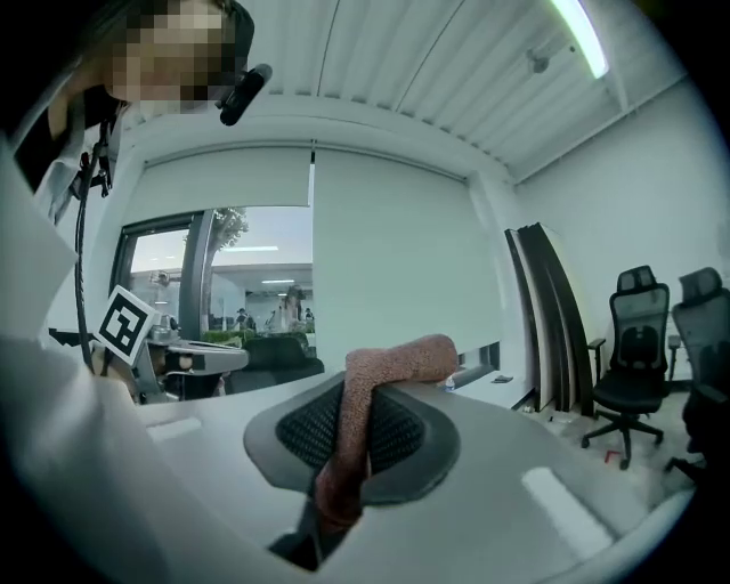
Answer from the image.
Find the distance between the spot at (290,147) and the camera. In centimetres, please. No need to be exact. I'd estimate 117 cm.
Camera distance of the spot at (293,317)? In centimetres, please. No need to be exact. Approximately 103 cm.
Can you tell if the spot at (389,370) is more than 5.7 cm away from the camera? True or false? True.
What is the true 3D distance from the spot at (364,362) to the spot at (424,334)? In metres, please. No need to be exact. approx 1.20 m
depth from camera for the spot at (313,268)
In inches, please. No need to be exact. The camera is 42 in from the spot at (313,268).
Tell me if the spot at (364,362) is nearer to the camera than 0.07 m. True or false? False.
